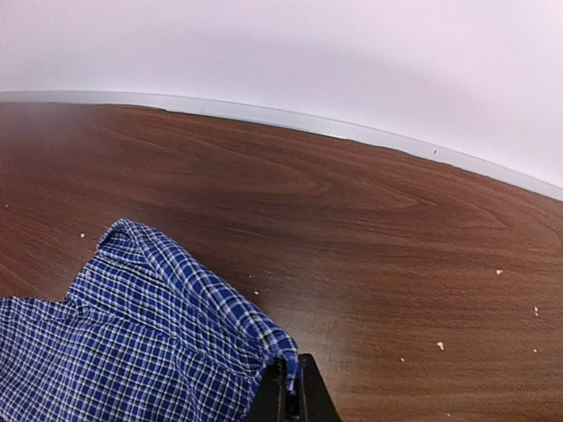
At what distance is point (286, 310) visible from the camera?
18.5 cm

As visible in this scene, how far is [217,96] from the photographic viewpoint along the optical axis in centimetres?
27.7

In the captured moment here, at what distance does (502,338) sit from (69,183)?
38.7 cm

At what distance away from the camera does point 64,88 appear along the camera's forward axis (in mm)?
280

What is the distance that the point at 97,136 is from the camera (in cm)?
23.8

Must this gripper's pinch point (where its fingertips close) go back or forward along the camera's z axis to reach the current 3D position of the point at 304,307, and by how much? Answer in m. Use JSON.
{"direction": "forward", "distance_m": 0.095}

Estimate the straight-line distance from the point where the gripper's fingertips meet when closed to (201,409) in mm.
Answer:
91

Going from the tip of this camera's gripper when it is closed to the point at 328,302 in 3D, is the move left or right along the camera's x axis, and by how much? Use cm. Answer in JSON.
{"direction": "right", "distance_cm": 2.7}

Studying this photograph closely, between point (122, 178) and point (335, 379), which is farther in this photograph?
point (122, 178)

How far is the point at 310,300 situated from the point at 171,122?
191 millimetres

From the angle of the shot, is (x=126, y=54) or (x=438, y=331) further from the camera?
(x=126, y=54)

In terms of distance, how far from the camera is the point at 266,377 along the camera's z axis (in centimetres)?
7.5

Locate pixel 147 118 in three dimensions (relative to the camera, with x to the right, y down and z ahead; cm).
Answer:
(-12.9, -8.5, 25.0)

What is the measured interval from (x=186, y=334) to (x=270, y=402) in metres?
0.110

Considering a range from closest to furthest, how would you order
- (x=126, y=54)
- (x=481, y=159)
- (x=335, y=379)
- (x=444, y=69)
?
(x=335, y=379) → (x=444, y=69) → (x=126, y=54) → (x=481, y=159)

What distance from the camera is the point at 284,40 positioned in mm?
213

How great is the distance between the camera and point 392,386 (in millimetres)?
165

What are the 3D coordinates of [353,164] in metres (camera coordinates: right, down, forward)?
(0.055, -0.037, 0.240)

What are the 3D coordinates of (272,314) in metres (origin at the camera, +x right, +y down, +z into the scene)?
(-0.009, 0.067, 0.184)

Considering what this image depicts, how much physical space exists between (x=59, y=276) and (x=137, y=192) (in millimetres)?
93

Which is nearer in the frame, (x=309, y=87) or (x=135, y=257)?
(x=135, y=257)

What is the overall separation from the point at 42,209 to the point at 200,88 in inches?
7.44

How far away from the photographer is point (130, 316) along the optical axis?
15.7cm

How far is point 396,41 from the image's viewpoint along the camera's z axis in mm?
194

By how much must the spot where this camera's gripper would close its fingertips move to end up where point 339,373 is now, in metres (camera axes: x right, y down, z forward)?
(0.032, 0.050, 0.077)

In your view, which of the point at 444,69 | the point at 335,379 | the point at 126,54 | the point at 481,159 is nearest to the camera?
the point at 335,379

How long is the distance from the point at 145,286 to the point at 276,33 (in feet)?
0.676
